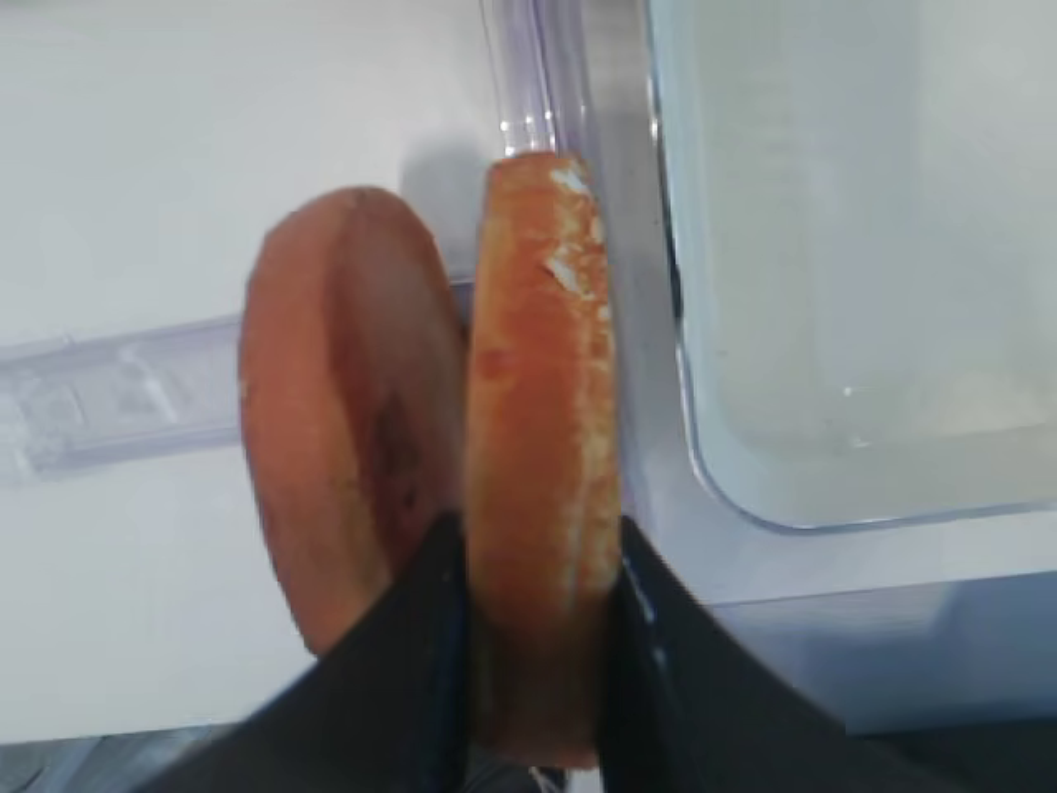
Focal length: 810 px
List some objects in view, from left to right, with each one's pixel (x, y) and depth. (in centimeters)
clear plastic container: [68, 405]; 23.1 cm
clear plastic strip: [68, 405]; 23.1 cm
clear plastic container: [149, 152]; 20.5 cm
clear plastic strip: [537, 48]; 18.8 cm
clear plastic container: [861, 192]; 19.4 cm

